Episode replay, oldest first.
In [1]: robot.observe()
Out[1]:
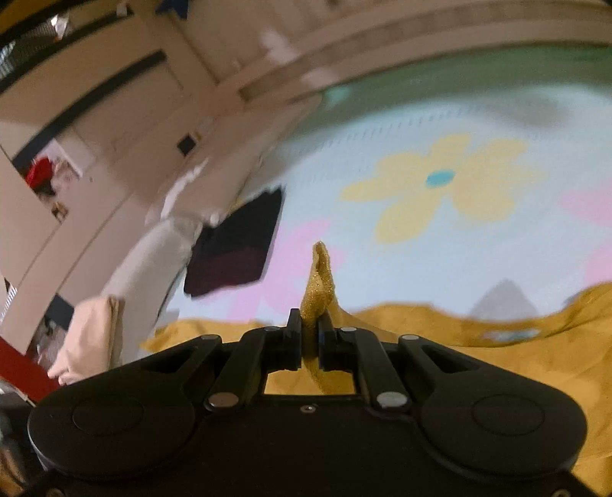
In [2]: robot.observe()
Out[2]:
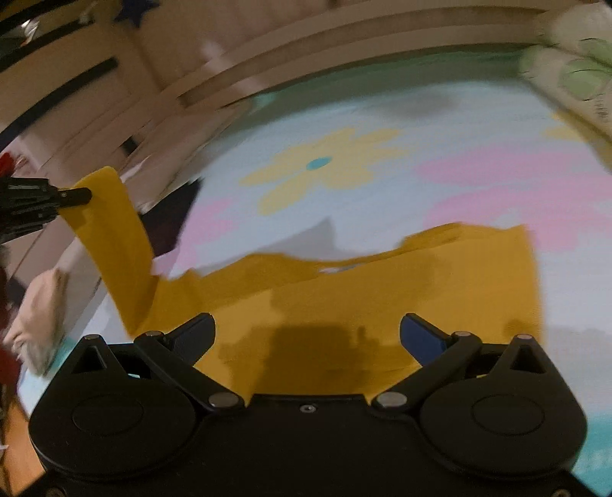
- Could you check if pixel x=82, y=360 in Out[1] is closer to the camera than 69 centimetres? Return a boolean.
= True
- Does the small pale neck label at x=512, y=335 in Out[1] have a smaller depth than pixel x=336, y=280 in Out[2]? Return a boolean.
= True
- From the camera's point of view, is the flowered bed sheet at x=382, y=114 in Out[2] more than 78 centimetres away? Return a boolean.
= False
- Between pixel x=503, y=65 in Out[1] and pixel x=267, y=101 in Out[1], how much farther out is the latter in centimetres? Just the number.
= 49.4
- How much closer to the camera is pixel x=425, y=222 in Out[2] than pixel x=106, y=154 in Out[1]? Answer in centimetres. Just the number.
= 39.1
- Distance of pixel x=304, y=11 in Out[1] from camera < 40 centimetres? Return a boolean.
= False
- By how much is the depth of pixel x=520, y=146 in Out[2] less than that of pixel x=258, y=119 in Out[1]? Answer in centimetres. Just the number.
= 59.3
